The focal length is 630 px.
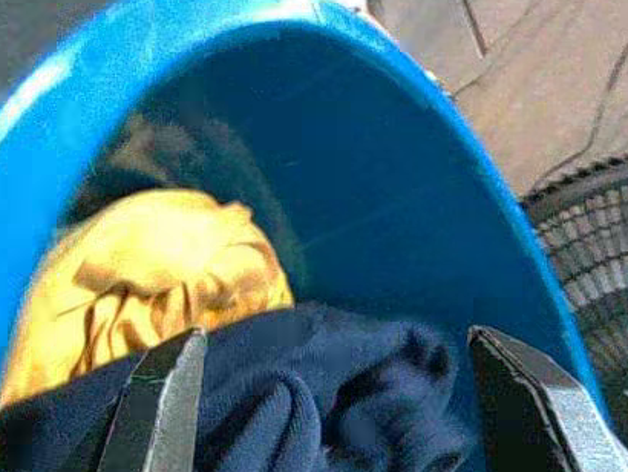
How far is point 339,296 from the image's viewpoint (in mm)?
299

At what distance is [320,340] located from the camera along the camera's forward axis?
0.757 ft

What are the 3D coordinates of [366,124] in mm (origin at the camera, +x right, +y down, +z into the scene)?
(18, -39, 228)

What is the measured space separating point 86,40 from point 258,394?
0.395 feet

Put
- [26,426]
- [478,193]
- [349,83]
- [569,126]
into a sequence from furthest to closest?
[569,126]
[478,193]
[349,83]
[26,426]

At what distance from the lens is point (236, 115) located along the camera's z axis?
0.709 feet

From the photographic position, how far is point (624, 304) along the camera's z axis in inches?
15.71

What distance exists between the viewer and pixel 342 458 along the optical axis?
0.234 metres

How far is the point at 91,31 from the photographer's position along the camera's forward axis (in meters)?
0.119

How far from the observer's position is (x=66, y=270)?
18.7 cm

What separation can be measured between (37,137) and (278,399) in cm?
11.9

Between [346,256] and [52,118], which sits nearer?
[52,118]

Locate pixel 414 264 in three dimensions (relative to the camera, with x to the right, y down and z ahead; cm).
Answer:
(4.3, 1.3, 28.0)

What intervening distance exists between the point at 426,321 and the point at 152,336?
0.447ft

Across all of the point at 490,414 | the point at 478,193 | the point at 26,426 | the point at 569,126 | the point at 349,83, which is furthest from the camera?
the point at 569,126

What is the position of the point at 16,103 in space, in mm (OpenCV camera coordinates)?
(-49, -22, 100)

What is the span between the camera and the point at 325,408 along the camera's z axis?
23.8 centimetres

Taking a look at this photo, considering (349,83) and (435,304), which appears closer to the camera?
(349,83)

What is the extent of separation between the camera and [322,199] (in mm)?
265

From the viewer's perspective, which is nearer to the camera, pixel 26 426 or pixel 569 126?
pixel 26 426

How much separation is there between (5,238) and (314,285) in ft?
0.716

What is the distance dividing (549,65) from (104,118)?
1095 mm

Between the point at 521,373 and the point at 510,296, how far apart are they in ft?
0.621
